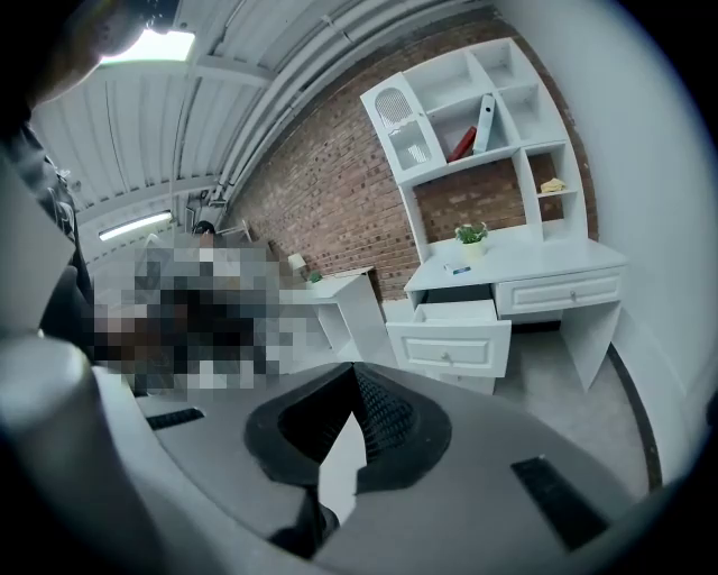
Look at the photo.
From where this photo was taken, how far away is the surface at x=251, y=179?
Around 2.14 metres.
The surface at x=212, y=172 is less than 1.1 metres from camera, true?
Nope.
Tell me how far into the scene the drawer seen at x=454, y=331 sits, measured from the camera.
Around 0.45 metres.
Depth estimate for the surface at x=436, y=372, please.
Around 0.54 metres.
Please estimate how far the drawer seen at x=454, y=331 lies from the surface at x=333, y=350.
Around 1.49 metres.
